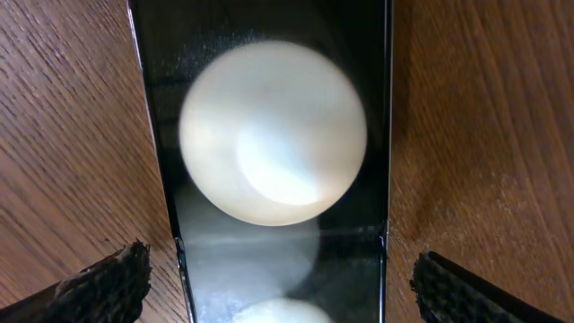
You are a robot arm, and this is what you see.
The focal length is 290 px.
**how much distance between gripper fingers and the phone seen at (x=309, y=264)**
1.0 centimeters

